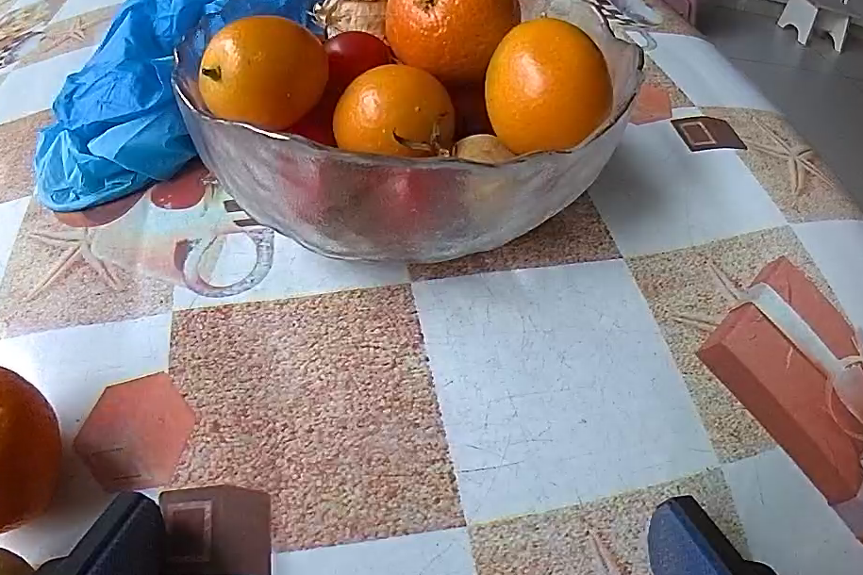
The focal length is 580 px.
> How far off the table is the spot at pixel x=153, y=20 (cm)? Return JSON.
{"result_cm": 3.8}
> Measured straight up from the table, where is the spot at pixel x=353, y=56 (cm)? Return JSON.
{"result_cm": 3.5}
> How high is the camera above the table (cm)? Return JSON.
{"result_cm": 11.4}
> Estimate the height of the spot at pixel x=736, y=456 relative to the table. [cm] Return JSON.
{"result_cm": 0.0}
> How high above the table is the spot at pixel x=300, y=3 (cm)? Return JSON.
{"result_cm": 3.9}
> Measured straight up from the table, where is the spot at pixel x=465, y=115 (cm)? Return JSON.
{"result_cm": 2.4}
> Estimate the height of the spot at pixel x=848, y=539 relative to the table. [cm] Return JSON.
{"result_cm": 0.0}
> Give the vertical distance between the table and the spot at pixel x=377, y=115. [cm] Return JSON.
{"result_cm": 3.2}
